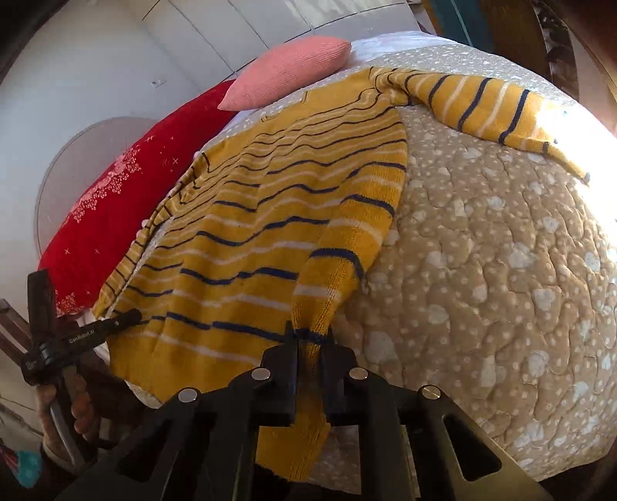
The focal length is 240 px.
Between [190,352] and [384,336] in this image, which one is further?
[190,352]

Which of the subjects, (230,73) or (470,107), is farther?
(230,73)

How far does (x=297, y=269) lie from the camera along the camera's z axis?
5.91 inches

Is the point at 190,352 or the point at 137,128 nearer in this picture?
the point at 190,352

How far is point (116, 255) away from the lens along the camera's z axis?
523mm

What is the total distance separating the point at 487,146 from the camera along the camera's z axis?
13.0 centimetres

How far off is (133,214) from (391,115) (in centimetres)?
66.3

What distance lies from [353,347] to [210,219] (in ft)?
0.604

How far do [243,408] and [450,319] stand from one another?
0.098m

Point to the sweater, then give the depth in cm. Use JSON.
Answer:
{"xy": [270, 216], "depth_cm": 19.5}

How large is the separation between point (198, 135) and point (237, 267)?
743 mm

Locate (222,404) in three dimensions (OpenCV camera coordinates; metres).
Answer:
(-0.026, 0.045, 0.063)

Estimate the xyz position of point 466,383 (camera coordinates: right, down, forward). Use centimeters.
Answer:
(7.4, 5.4, 7.9)

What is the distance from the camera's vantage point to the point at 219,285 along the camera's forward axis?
18.5cm

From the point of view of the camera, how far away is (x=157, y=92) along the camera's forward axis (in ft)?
4.483

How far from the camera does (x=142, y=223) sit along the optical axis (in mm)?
561

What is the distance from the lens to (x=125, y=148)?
1.144 metres

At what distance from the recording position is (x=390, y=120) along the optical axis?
0.655ft
